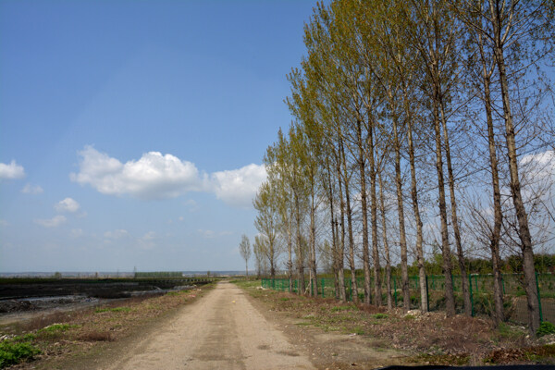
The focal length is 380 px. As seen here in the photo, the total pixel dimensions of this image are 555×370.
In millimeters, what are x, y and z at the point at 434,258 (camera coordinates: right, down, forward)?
(8086, 3793, 19562)

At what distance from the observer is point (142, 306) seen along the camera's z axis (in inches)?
850

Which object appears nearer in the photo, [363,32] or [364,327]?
[364,327]

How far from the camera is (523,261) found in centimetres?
918

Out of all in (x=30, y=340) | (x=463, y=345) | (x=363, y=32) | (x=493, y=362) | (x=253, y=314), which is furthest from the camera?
(x=253, y=314)

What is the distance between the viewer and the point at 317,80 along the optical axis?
1917cm

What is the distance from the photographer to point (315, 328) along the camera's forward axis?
1240cm

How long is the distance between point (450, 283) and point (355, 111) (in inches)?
340

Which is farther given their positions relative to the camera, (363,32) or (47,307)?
(47,307)

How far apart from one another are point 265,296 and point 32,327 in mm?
18978

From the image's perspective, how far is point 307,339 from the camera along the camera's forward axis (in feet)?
34.0

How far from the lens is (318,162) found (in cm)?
2411

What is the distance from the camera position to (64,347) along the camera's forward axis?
9.30m

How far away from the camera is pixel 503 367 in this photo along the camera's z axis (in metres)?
4.12

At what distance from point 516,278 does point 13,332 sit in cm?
1774

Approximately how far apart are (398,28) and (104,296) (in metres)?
37.3

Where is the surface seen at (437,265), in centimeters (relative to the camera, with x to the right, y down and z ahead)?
(963, 480, 2275)

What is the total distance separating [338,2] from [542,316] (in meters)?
14.4

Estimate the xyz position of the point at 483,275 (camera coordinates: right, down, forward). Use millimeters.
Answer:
(9072, 3975, 16719)

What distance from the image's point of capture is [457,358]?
745 cm

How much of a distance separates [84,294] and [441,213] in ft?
139

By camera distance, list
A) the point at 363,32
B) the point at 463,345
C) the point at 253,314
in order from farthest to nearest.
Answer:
the point at 253,314
the point at 363,32
the point at 463,345

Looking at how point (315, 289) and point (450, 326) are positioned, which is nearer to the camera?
point (450, 326)
